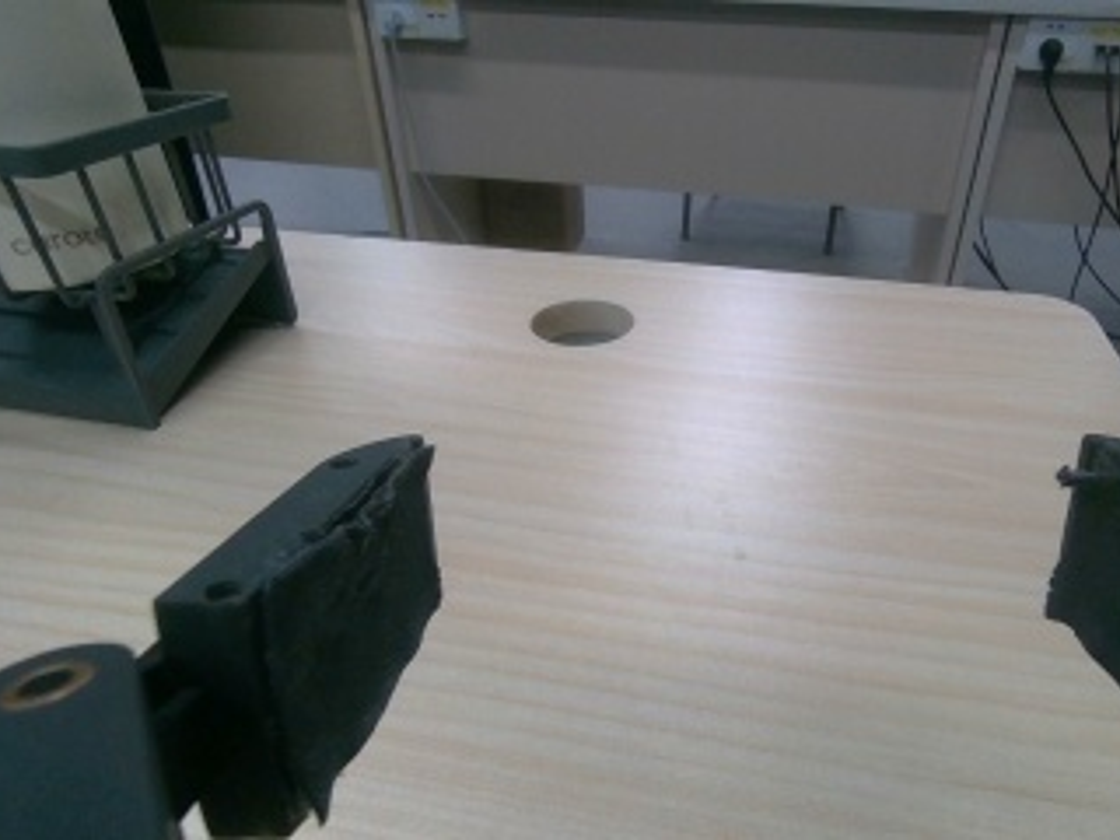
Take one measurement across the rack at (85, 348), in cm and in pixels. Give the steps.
True span ≈ 10.7 cm
Edges: (115, 127), (115, 421)
Span in pixels = 421 − 127 = 294 px
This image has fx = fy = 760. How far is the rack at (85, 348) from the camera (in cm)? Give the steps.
Depth = focal length × true span / span in pixels = 760 × 10.7 / 294 = 27.7 cm
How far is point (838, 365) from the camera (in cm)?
34.0
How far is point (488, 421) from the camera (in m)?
0.30
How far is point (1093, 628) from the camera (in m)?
0.09
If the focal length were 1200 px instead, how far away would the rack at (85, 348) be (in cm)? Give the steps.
Depth = focal length × true span / span in pixels = 1200 × 10.7 / 294 = 43.7 cm
